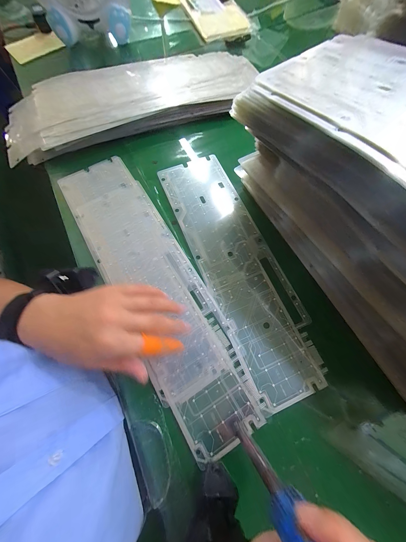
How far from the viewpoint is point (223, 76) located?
41.3 centimetres

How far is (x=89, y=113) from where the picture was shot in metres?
0.365

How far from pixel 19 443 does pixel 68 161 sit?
0.441m

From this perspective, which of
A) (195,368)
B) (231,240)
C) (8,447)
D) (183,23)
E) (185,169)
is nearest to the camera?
(8,447)

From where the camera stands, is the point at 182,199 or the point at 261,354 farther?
the point at 182,199

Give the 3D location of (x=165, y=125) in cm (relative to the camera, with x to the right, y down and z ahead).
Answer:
(-7.8, -30.2, 40.6)

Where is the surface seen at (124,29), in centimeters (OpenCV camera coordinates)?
(-22.4, -68.7, 55.5)

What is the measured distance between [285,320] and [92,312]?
0.242 meters

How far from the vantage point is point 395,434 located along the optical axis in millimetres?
559

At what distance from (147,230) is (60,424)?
0.853ft

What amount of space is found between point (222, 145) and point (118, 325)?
41.3 cm

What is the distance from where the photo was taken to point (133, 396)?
9.75 inches

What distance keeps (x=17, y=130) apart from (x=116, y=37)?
54.5 centimetres

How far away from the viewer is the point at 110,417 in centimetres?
22.1

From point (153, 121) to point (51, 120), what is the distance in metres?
0.182

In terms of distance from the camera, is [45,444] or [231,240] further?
[231,240]

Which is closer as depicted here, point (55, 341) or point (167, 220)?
point (55, 341)

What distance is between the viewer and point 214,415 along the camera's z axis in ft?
0.788

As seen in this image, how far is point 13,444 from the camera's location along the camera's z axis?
156 mm

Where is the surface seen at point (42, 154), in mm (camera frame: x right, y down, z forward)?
(-293, -213, 355)

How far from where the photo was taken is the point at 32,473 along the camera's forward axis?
0.502 feet

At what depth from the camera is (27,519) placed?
135 millimetres

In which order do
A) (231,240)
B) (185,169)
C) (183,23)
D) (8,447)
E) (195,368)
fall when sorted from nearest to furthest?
(8,447) → (195,368) → (231,240) → (185,169) → (183,23)
